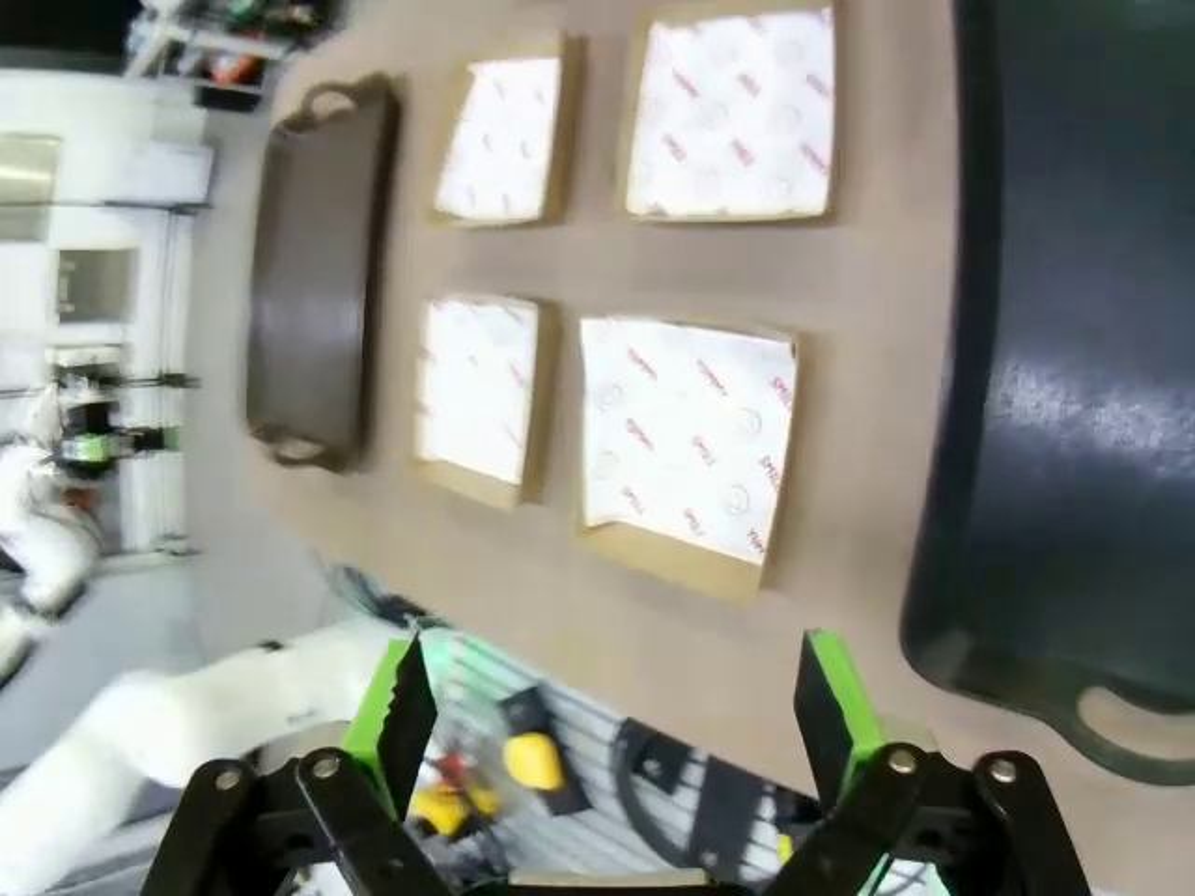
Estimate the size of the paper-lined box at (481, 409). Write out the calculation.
Physical span ~ 15.1 cm
Endpoints: (471, 497), (495, 295)
Span in the image = sqrt((495 - 471)**2 + (497 - 295)**2) = 203 px
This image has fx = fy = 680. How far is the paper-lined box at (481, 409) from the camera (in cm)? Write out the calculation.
Depth = focal length * physical span / span in the image = 680 * 15.1 / 203 = 50.6 cm
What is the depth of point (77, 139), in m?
2.69
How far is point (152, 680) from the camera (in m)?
0.59
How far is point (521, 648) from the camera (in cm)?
50.9
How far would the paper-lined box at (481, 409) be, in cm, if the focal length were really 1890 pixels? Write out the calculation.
Depth = focal length * physical span / span in the image = 1890 * 15.1 / 203 = 140.6 cm
